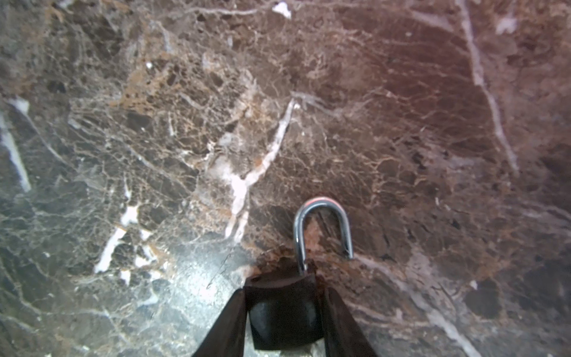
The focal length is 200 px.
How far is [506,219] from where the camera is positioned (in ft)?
0.30

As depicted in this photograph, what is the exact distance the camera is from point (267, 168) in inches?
3.83

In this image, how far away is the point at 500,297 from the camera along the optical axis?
0.09 m

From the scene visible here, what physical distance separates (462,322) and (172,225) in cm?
14.6

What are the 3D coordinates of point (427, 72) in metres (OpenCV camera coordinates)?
(0.067, -0.049, 0.092)

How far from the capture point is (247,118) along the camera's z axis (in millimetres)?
97

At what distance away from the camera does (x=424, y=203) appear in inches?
3.68

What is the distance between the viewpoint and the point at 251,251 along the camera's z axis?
0.10 metres

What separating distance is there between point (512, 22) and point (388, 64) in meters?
0.06

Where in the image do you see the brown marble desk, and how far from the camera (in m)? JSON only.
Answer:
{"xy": [401, 92], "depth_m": 0.093}

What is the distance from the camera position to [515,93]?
90 mm

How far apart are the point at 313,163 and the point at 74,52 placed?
0.433 feet

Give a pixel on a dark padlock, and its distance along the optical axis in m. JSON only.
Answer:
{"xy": [282, 311], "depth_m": 0.087}

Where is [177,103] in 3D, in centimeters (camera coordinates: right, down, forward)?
(-5.2, -3.8, 9.9)

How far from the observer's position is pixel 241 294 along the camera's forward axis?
0.278ft

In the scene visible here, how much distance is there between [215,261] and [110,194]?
0.207 ft
